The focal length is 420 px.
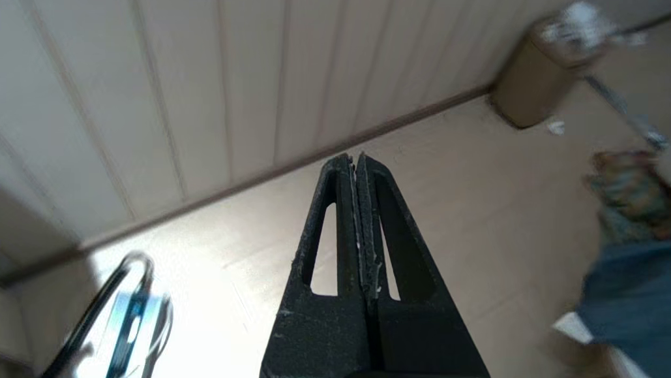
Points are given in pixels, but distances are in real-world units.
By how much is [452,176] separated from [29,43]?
3.620 feet

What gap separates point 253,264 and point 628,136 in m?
1.31

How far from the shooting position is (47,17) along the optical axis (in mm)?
481

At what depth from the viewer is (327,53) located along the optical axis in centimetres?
74.0

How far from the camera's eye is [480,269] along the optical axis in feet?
3.74

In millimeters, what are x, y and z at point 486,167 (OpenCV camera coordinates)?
(470, -67, 1324)

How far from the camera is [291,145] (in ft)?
2.97

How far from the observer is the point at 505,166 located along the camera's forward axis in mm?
1334

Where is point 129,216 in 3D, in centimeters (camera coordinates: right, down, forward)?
(-42.5, 5.6, 83.5)

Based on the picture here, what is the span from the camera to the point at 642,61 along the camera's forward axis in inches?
65.84

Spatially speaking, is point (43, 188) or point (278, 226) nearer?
point (43, 188)

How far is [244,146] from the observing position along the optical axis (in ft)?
2.74

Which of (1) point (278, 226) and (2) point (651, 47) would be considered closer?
(1) point (278, 226)

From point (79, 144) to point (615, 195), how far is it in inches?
55.06

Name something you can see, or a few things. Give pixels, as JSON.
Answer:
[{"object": "bin", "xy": [538, 71]}]

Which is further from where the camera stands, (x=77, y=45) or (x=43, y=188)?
(x=43, y=188)

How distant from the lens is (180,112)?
2.269 feet

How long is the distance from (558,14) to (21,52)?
1108 millimetres
